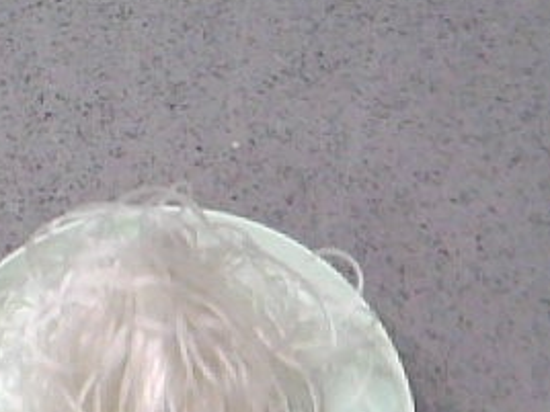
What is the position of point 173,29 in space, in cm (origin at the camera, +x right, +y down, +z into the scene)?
(-5.0, -8.7, 49.8)

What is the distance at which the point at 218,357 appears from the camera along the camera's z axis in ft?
1.014

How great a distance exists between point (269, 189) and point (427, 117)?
8.5 cm

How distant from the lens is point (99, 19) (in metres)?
0.497

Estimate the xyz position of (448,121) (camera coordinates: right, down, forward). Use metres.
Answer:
(0.079, -0.038, 0.480)

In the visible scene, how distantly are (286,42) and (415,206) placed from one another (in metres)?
0.109

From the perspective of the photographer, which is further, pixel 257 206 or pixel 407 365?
pixel 257 206

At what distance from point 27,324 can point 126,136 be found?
0.121 meters

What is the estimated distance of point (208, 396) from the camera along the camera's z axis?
297 millimetres

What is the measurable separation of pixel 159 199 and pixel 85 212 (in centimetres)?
3.3

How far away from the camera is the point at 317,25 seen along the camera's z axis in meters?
0.507

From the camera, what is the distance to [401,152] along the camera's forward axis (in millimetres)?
467

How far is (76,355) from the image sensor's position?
31.3cm

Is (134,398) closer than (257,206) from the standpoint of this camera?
Yes

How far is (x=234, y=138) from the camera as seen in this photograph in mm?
463

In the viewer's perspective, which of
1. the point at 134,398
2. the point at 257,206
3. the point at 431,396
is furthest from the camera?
the point at 257,206

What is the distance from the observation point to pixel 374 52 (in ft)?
1.642

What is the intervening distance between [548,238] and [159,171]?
0.169 metres

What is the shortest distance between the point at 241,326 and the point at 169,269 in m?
0.030

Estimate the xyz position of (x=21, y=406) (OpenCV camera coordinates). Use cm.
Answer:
(-8.9, 7.1, 34.8)

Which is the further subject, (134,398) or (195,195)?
(195,195)

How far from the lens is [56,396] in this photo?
12.52 inches

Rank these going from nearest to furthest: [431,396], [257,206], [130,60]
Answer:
[431,396]
[257,206]
[130,60]
